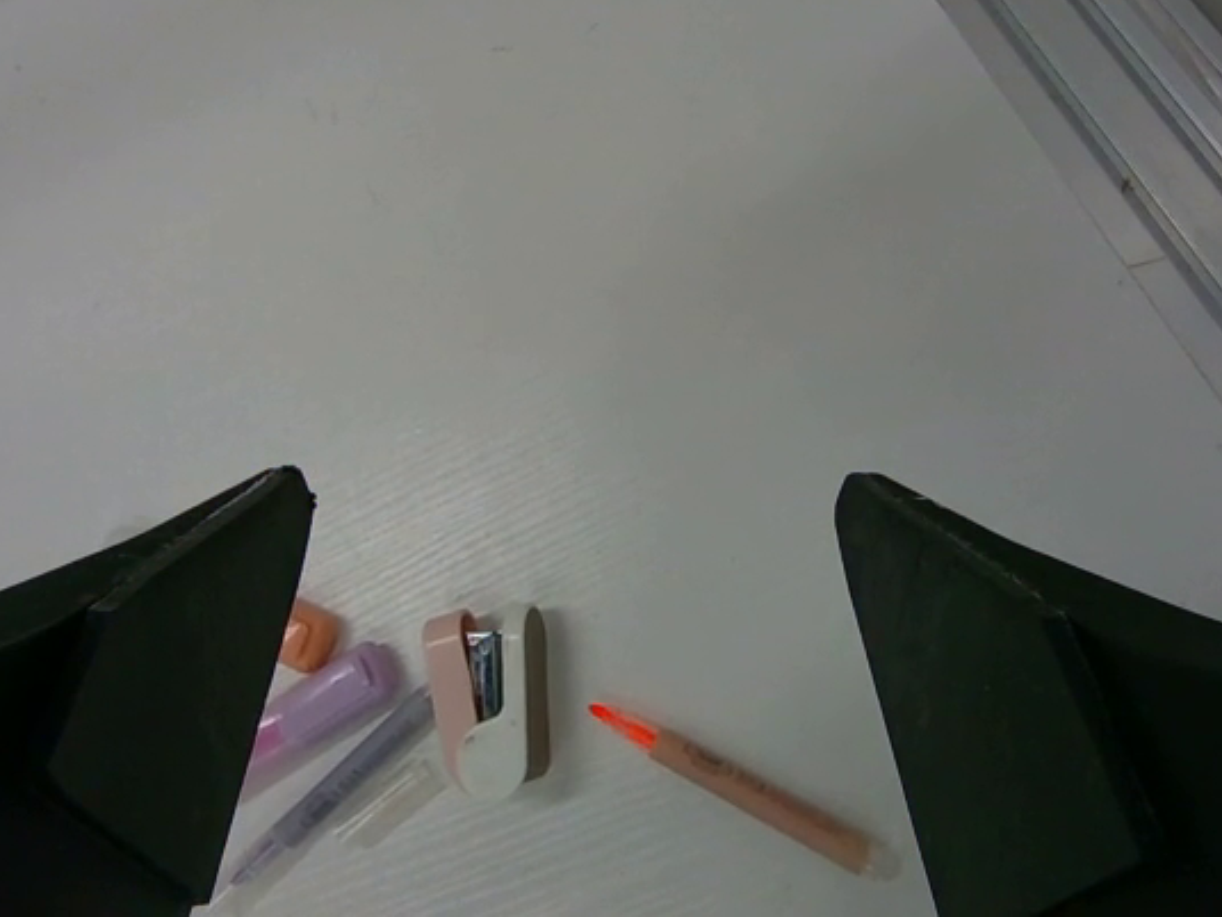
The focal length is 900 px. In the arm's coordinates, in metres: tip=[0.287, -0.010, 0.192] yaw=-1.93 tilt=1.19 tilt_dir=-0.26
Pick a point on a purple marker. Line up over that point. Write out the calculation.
Purple marker: pixel (333, 699)
Spot straight below the gripper: (708, 585)
Error right in the image ≈ -0.139 m
Error up in the image ≈ -0.039 m
Image right, in the arm's axes = (cos(yaw), sin(yaw)) = (cos(-1.93), sin(-1.93)) = (-0.352, -0.936)
Image up, in the arm's axes = (-sin(yaw), cos(yaw)) = (0.936, -0.352)
Move = error right × image right + error up × image up = -0.139 × (-0.352, -0.936) + (-0.039) × (0.936, -0.352) = (0.012, 0.144) m
New position = tip + move = (0.287, -0.010) + (0.012, 0.144) = (0.299, 0.134) m
Distance to move = √(0.012² + 0.144²) = 0.144 m
Lined up before moving (within 0.02 m)? 0.144 ≥ 0.02, so no
